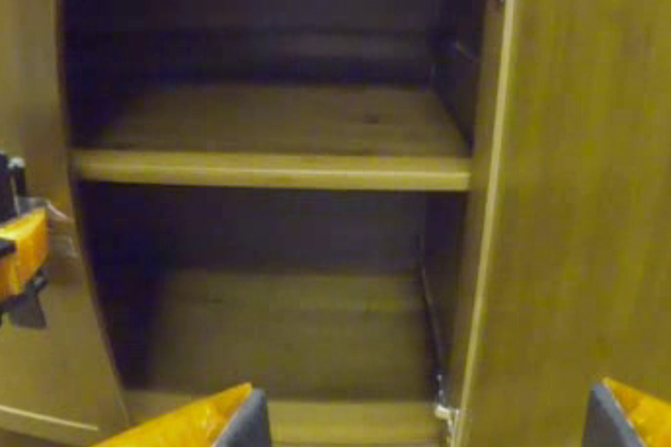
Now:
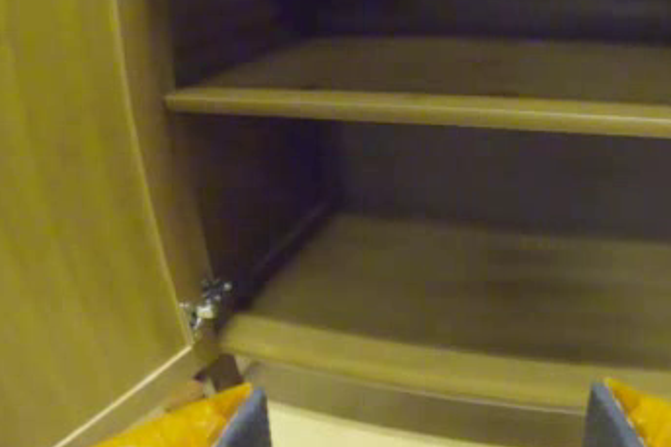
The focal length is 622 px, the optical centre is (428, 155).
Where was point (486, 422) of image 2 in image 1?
out of view
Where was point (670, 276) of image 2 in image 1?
[339, 307]
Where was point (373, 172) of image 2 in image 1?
hidden
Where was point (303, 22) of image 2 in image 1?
out of view
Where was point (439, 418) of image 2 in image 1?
out of view
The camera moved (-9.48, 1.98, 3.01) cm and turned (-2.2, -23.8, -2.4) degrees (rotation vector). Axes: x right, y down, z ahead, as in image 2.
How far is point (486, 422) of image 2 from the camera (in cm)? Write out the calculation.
In image 1: out of view, so can't triangulate
Depth by eye ≈ 58.6 cm
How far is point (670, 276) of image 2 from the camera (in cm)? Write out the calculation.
In image 1: (339, 307)
Lens distortion: too large to triangulate
Depth by eye ≈ 67.0 cm
